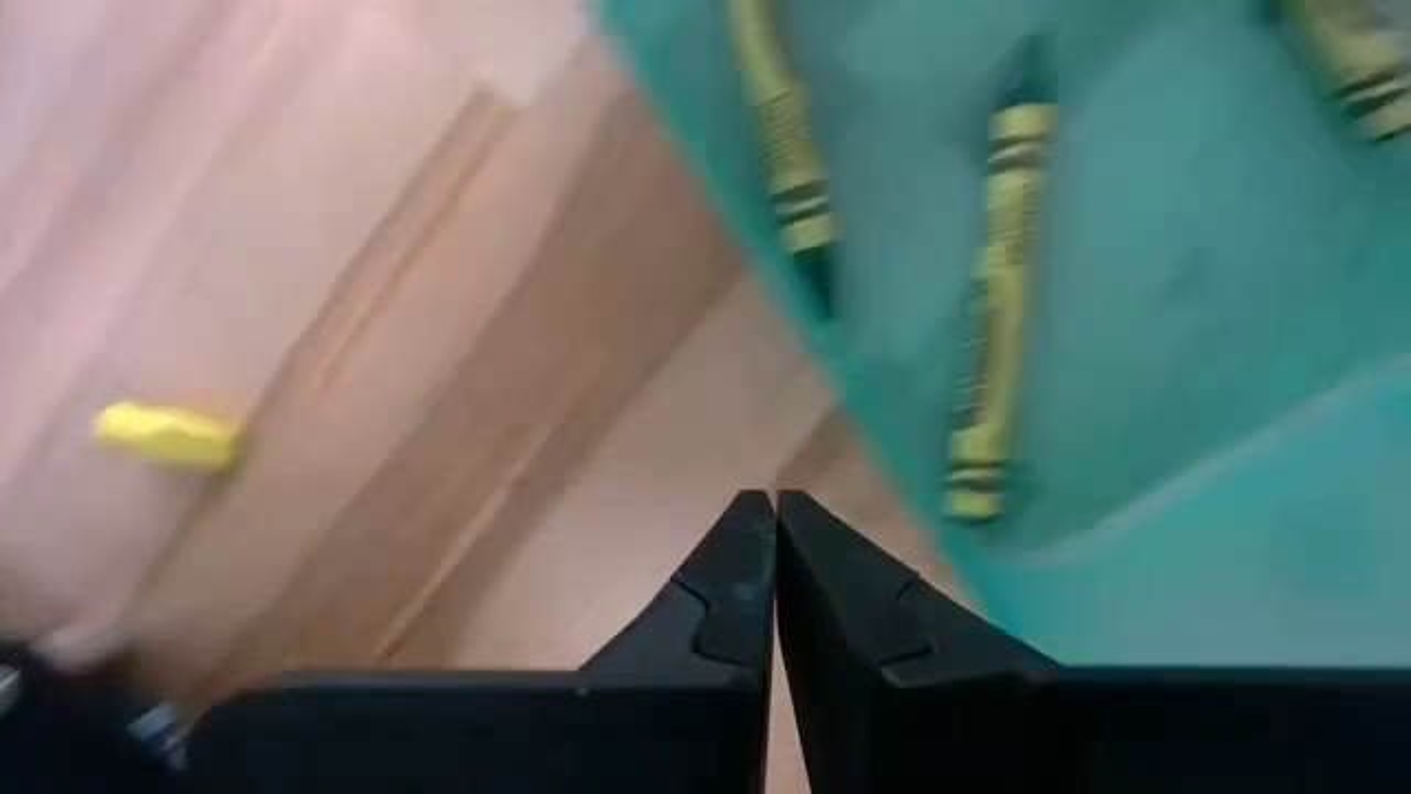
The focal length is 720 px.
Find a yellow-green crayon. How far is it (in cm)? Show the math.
Pixel: (1026, 113)
Endpoints: (976, 276), (1030, 283)
Size in pixels = sqrt((1030 - 976)^2 + (283 - 276)^2) = 54 px
Actual size: about 1.1 cm
Distance = focal length * actual size / size in pixels = 720 * 1.1 / 54 = 14.7 cm
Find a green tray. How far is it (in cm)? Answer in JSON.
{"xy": [1198, 543], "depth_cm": 14.9}
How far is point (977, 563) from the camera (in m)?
0.15
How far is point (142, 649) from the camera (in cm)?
16.7
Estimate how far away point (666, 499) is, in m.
0.16
